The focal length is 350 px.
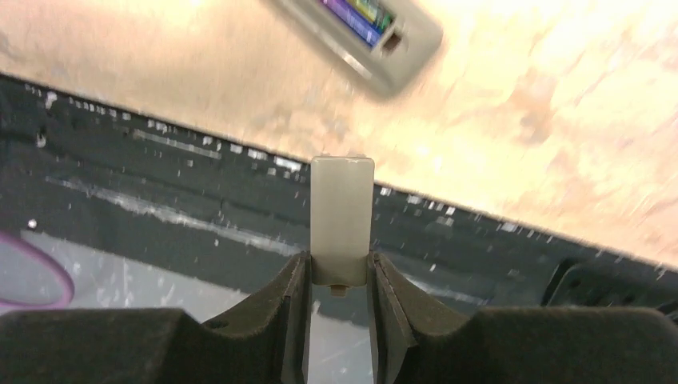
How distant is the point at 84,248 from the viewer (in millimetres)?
265

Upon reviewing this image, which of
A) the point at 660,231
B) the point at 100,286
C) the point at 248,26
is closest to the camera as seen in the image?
the point at 248,26

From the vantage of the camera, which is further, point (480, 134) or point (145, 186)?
point (145, 186)

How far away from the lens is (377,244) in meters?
0.250

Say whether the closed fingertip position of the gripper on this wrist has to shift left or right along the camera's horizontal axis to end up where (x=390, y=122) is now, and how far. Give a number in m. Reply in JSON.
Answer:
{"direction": "right", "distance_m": 0.031}

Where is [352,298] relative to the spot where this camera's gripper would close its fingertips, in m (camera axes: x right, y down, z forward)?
(0.008, 0.050, 0.113)

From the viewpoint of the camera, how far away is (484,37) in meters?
0.205

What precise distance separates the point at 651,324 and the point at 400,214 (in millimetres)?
210

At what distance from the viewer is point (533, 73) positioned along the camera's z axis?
210 millimetres

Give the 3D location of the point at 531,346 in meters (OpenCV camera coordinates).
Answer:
(0.017, 0.014, 0.032)

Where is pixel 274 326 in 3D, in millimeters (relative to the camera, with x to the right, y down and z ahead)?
(-15, 27, 73)

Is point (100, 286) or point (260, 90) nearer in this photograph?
point (260, 90)

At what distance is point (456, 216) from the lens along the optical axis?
0.241 meters

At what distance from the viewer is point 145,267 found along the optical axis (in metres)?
0.266

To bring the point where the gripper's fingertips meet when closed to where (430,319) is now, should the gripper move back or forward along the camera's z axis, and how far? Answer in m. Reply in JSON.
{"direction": "back", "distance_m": 0.071}

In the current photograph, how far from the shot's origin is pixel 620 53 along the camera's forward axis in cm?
20.3

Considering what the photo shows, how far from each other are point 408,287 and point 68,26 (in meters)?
0.266

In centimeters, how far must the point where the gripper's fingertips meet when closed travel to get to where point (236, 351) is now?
10.3

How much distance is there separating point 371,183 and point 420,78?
0.377 feet

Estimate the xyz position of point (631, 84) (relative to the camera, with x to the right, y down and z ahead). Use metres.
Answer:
(0.173, -0.068, 0.208)

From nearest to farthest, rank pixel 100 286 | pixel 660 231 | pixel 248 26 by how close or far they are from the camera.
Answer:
pixel 248 26 → pixel 660 231 → pixel 100 286

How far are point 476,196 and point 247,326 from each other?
0.658 ft

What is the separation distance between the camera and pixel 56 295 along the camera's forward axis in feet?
0.921

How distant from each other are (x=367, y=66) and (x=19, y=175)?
0.261 metres

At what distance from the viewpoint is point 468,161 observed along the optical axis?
0.230 meters

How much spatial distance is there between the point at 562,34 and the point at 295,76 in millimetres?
161

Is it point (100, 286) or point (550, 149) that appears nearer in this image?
point (550, 149)
